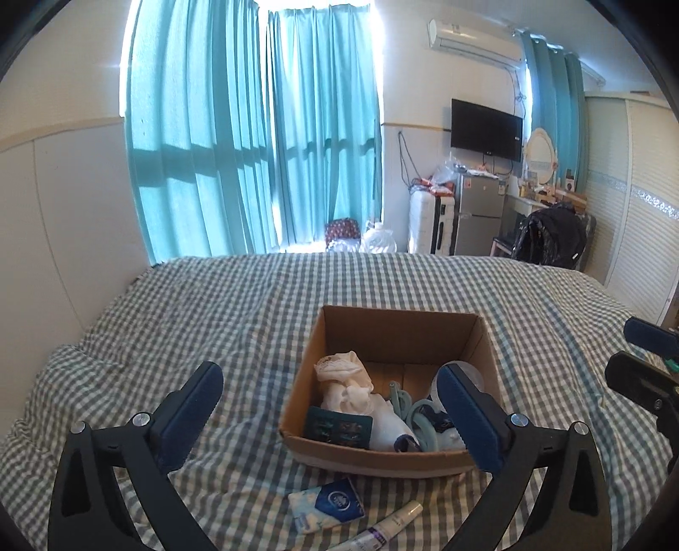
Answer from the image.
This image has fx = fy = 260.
[INFO] camera depth of the spot at pixel x=411, y=282 (cm): 53.0
[INFO] camera depth of the spot at pixel x=405, y=112 (cm): 167.9
[INFO] camera depth of the spot at pixel x=152, y=324 (cm): 45.7
